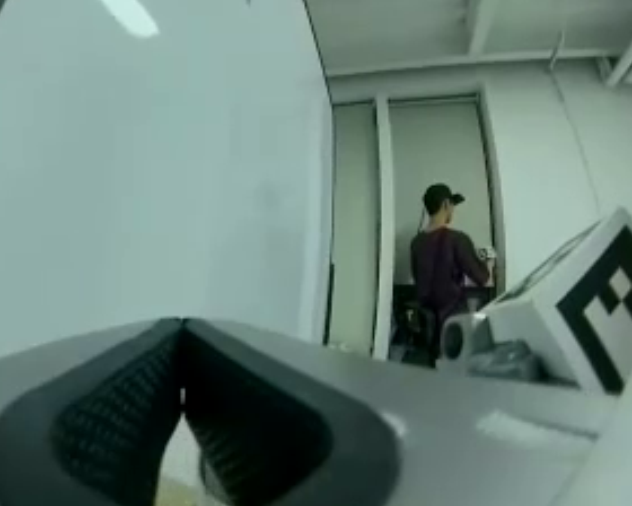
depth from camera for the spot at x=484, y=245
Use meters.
About 2.170 meters.
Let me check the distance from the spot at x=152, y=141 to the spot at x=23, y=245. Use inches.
About 3.4 inches.
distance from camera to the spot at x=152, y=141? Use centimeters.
About 14.9 centimeters.
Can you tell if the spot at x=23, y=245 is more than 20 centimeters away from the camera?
No.
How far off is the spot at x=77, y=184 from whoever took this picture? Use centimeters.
About 10.5 centimeters.
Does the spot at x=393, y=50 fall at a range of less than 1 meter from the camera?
No.
